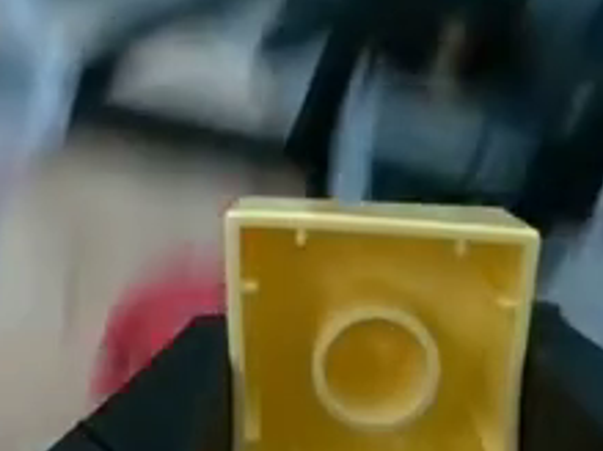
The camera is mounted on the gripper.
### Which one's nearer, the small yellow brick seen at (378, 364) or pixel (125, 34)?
It looks like the small yellow brick seen at (378, 364) is nearer.

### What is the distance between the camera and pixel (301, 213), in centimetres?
Approximately 9.6 cm.

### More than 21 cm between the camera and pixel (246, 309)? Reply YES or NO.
NO

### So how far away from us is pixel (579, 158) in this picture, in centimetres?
About 76.2 cm from the camera.

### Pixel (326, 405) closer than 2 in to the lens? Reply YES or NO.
NO

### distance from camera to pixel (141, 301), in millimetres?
About 430 mm from the camera.

